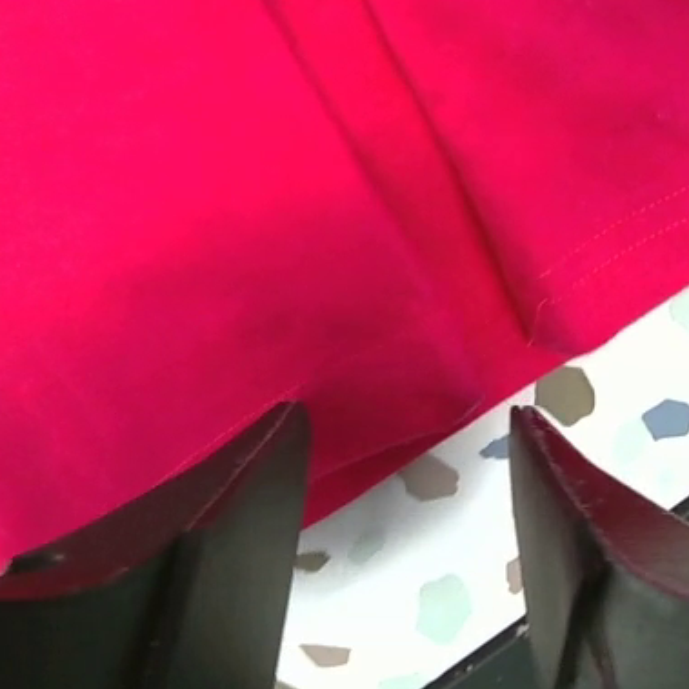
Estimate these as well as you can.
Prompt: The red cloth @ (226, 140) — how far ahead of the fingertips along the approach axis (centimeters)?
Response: 4 centimeters.

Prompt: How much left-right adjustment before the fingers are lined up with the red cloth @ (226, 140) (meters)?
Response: Left: 0.04 meters.

